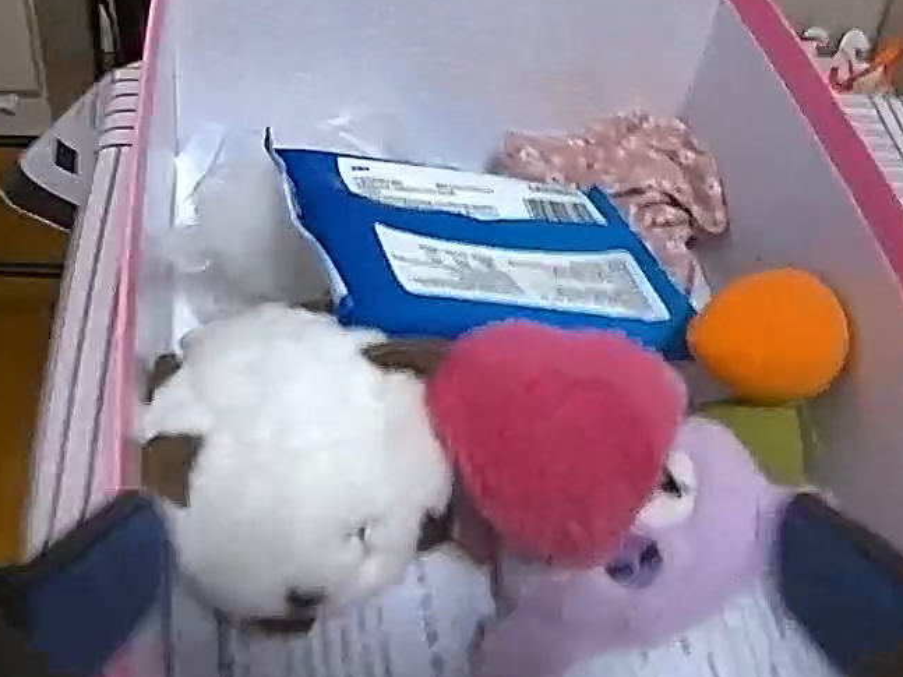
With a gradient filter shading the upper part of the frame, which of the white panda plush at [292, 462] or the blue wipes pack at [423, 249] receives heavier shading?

the blue wipes pack

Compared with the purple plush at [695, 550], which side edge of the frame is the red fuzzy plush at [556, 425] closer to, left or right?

left

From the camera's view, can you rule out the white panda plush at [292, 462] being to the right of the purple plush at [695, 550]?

yes

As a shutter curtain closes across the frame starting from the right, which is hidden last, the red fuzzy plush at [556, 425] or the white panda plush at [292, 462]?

the white panda plush

